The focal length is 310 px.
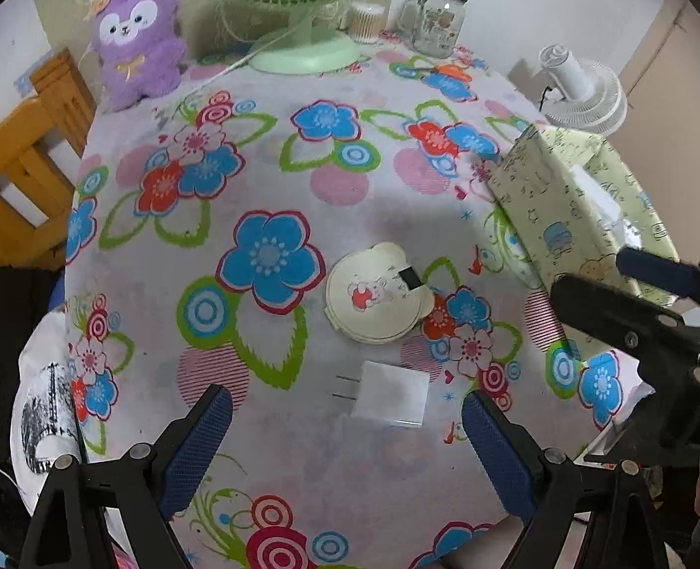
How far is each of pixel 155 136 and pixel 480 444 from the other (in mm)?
419

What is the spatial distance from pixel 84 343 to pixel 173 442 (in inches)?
8.59

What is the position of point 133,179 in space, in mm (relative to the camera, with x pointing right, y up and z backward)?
(-234, 119, -259)

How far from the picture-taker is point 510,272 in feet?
0.843

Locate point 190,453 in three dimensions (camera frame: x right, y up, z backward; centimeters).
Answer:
(-4.8, -5.0, -7.3)

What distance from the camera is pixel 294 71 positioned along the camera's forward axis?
13.57 inches

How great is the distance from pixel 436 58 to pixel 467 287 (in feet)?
1.441

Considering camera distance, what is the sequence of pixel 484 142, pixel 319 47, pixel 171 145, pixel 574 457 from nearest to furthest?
pixel 574 457
pixel 171 145
pixel 484 142
pixel 319 47

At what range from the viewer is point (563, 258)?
217 millimetres

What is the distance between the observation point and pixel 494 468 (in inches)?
3.04

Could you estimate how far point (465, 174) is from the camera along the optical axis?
297 millimetres

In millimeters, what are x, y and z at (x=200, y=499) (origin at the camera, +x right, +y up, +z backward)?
(-109, -154, -161)

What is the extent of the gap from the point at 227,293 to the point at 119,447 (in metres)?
0.160

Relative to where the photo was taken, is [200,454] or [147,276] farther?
[147,276]

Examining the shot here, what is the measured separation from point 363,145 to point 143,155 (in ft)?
0.833

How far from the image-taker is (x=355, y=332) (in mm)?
214

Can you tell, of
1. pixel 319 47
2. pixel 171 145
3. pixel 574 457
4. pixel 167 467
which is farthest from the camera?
pixel 319 47

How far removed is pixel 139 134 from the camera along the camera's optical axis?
28.6cm

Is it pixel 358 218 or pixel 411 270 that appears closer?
pixel 411 270

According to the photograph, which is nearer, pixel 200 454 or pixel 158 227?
pixel 200 454

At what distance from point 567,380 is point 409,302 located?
176mm

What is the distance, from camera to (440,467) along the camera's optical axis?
0.189m

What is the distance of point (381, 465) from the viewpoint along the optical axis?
0.187m
